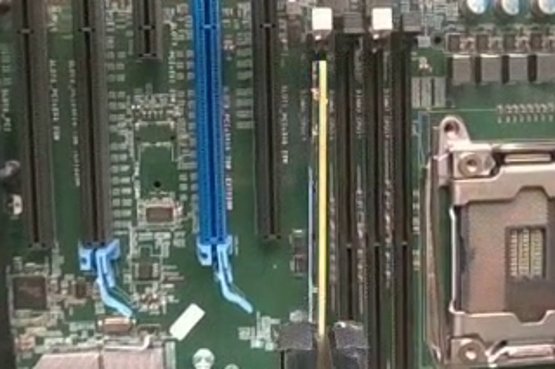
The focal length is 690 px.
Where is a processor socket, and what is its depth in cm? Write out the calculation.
Position in the image: (529, 252)
Edges: (522, 142), (527, 364)
Apparent span = sqrt((527 - 522)**2 + (364 - 142)**2) = 222 px
Actual span ~ 8.3 cm
Distance = focal length * actual span / apparent span = 690 * 8.3 / 222 = 25.8 cm
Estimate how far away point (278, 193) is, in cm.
24.1
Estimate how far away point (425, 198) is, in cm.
24.9
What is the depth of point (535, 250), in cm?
25.3
